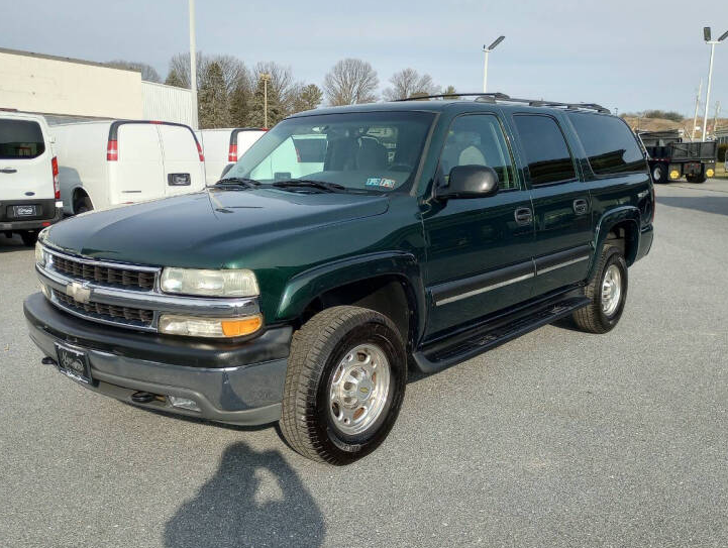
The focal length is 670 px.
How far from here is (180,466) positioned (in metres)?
3.48

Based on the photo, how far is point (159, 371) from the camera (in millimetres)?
3038

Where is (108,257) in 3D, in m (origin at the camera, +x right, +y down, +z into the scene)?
(-1.24, -0.08, 3.25)

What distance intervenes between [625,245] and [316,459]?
4.21 metres

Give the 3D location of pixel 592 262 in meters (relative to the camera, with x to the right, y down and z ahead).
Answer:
(1.89, -0.09, 5.50)

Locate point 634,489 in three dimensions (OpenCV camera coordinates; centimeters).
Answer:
(131, 105, 322)

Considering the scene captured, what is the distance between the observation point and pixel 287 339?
312 centimetres

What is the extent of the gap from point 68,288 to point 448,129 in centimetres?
237

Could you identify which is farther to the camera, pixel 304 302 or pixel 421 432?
pixel 421 432

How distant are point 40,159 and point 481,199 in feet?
26.0

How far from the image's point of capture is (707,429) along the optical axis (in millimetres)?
3918

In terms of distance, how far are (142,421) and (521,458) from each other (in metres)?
2.22

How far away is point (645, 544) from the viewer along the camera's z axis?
9.13ft

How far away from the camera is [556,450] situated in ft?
12.0

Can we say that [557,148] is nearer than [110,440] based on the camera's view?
No

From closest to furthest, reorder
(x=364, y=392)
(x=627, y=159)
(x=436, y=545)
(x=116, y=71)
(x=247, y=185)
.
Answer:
(x=436, y=545) → (x=364, y=392) → (x=247, y=185) → (x=627, y=159) → (x=116, y=71)

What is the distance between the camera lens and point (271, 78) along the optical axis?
67.8 metres

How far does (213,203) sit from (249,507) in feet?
5.67

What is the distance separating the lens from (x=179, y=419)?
13.3 ft

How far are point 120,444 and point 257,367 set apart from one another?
1233 millimetres

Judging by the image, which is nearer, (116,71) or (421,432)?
(421,432)

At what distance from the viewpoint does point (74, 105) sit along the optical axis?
31.0m

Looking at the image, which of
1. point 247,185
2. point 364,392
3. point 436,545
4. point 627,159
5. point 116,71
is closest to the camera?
point 436,545
